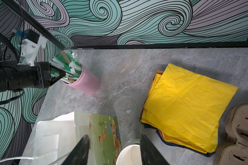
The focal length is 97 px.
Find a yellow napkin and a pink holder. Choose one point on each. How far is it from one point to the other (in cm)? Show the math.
Yellow napkin: pixel (188, 104), depth ≈ 33.0 cm
Pink holder: pixel (87, 83), depth ≈ 44.1 cm
Gap in the image plane ≈ 38.1 cm
Depth gap = 44.1 − 33.0 = 11.1 cm
Straight-line distance = √(gap in the image plane² + depth gap²) = √(38.1² + 11.1²) = 39.7 cm
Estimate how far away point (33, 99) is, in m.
0.615
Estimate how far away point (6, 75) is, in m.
0.210
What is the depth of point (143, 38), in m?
0.498
